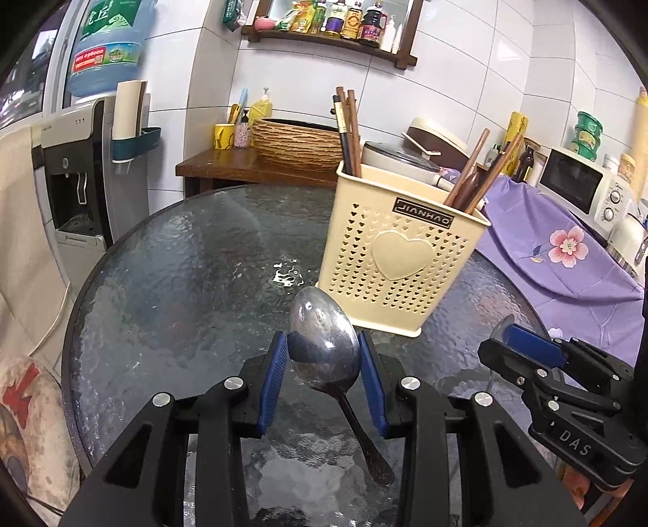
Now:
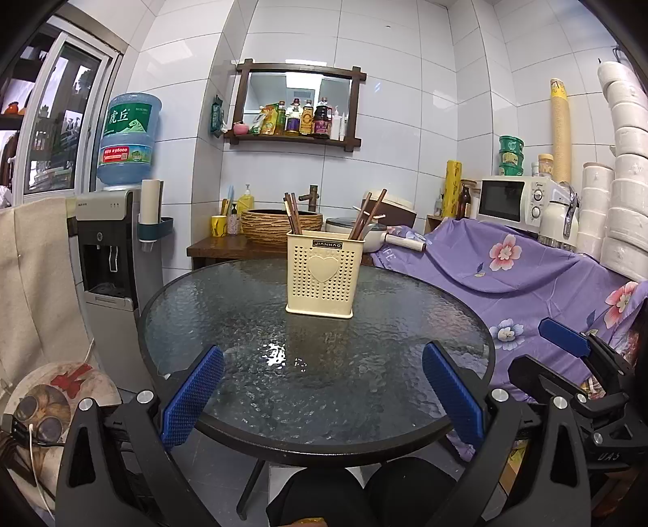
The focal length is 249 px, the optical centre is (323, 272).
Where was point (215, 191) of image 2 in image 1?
[223, 94]
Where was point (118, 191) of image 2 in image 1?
[88, 103]
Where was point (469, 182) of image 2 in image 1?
[532, 143]
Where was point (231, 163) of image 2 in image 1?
[248, 63]
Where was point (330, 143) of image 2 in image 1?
[378, 54]
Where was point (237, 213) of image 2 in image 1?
[248, 122]
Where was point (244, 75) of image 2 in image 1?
out of view
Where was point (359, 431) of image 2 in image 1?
out of view
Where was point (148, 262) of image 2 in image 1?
[126, 185]
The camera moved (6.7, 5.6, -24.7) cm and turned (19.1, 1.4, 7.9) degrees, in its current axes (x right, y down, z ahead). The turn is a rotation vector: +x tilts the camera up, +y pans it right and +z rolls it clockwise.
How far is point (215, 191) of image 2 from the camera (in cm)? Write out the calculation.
Same point in image 1: (223, 94)
Lens distortion: too large to triangulate
Depth by eye ≈ 123.3 cm
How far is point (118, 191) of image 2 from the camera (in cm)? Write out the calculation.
Same point in image 1: (88, 103)
Lens distortion: too large to triangulate
Depth by eye ≈ 62.6 cm
